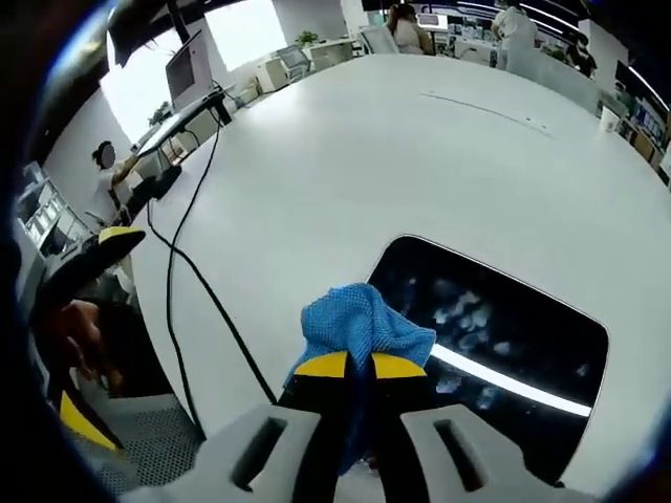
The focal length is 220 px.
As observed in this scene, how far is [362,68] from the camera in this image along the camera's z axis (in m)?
0.541

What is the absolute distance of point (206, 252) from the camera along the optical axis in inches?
8.46

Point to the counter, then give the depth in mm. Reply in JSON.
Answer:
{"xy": [346, 147], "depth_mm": 258}

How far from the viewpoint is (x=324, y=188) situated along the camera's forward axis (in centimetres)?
22.3

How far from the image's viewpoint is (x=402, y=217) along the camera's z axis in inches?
7.23

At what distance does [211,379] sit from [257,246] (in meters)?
0.133

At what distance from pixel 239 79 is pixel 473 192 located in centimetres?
469.8

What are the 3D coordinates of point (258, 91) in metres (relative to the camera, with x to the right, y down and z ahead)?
(-1.750, -3.185, 3.177)

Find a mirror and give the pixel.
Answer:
[503, 356]

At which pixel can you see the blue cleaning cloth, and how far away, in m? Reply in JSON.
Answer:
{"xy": [360, 325], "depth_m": 0.111}

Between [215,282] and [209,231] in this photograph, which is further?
[209,231]

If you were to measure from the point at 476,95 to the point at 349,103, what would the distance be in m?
0.276

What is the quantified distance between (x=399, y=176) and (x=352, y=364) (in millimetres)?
182

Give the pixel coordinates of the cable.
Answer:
[209,287]

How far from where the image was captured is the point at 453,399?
102 millimetres

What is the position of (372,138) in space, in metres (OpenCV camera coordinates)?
(0.032, -0.152, 0.260)

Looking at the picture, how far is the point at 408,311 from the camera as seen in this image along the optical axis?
0.138 m

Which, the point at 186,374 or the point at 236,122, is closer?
the point at 186,374

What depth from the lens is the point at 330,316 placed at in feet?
0.376

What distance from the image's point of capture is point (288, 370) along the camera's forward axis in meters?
0.135

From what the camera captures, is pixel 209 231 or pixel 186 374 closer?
pixel 186 374
